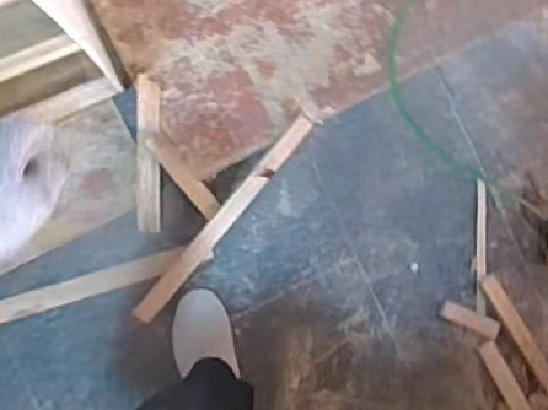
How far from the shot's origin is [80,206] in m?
1.190

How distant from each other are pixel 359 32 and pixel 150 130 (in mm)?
411

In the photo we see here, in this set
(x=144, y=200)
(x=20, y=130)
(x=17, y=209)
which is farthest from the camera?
(x=144, y=200)

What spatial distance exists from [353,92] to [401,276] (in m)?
0.354

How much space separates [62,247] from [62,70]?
0.963 ft

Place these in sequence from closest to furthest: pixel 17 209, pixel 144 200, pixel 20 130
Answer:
pixel 17 209 < pixel 20 130 < pixel 144 200

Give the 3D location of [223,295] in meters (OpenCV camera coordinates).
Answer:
(-0.085, 0.155, 1.229)

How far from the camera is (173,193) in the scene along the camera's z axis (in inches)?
47.71

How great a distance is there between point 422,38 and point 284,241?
1.496 ft

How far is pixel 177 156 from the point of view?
121.0cm

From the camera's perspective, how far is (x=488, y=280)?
1.271m

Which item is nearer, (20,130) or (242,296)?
(20,130)

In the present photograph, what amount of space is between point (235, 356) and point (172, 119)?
424 mm

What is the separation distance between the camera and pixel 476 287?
1.271 meters

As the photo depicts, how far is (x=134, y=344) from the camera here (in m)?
1.212

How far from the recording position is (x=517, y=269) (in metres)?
1.269

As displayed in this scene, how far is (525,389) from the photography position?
1.275 meters

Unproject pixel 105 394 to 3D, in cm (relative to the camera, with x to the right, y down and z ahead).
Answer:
(-27.4, 31.2, 121.3)

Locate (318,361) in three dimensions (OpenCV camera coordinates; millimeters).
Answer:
(84, 280, 1257)

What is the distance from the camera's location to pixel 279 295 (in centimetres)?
124.5

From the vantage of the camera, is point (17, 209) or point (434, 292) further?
point (434, 292)

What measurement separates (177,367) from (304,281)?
256 millimetres

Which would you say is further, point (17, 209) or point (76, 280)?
point (76, 280)
